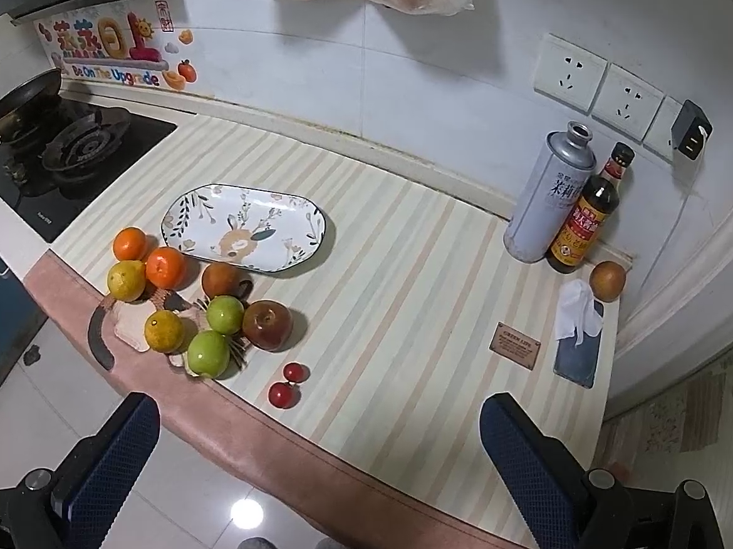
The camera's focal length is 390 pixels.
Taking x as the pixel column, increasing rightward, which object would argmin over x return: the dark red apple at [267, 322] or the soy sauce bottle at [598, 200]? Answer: the dark red apple
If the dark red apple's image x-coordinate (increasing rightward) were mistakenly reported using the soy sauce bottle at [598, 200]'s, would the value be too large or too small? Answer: too large
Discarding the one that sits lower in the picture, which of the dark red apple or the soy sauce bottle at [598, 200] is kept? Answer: the soy sauce bottle
